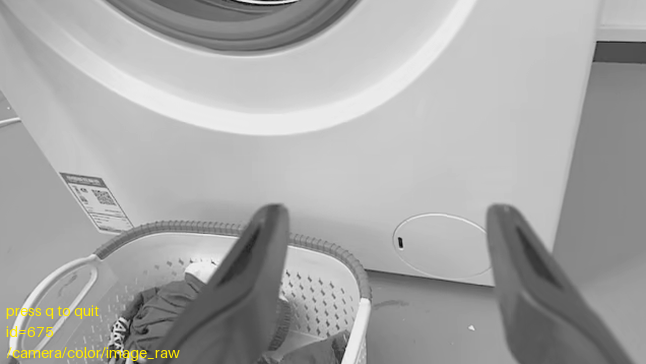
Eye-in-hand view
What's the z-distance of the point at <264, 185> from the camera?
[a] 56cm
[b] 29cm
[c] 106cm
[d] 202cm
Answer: a
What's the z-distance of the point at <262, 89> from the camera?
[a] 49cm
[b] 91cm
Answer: a
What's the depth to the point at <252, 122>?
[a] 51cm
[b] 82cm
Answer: a
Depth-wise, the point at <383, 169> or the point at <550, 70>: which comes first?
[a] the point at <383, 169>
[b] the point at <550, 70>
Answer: b
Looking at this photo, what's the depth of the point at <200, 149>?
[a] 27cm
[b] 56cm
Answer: b
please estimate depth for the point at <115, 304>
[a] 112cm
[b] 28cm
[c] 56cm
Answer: c
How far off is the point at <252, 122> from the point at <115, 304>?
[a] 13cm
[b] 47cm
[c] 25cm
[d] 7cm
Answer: c
